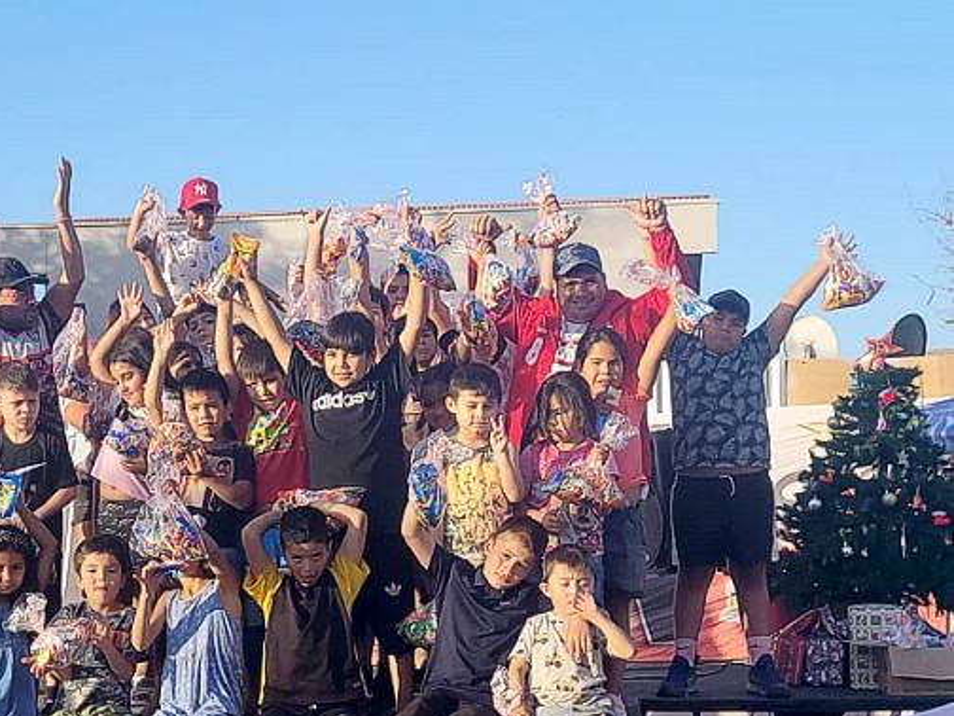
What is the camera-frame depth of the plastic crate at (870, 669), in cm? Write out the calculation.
Opposite edges: (867, 644), (867, 690)
Real span across the view ≈ 21.9 cm
Apparent span = 690 - 644 = 46 px
Focal length ≈ 1380 px
Depth = focal length * real span / apparent span = 1380 * 21.9 / 46 = 657.0 cm
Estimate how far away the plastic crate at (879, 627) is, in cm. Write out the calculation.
Opposite edges: (846, 625), (903, 626)
Real span across the view ≈ 26.9 cm
Apparent span = sqrt((903 - 846)^2 + (626 - 625)^2) = 57 px
Depth = focal length * real span / apparent span = 1380 * 26.9 / 57 = 651.3 cm
